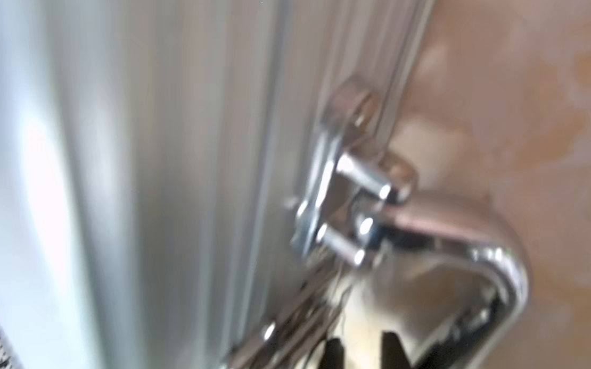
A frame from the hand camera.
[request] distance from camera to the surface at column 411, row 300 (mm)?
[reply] 90 millimeters.
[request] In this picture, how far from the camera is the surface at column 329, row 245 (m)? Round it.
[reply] Close to 0.08 meters.
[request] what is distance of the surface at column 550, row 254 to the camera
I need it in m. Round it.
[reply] I'd estimate 0.07 meters.
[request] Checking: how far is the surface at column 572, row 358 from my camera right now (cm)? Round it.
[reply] Roughly 7 centimeters from the viewpoint.
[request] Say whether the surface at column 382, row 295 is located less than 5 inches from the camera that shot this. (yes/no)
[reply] Yes.
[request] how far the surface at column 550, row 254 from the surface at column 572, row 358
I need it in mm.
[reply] That's roughly 22 millimeters.
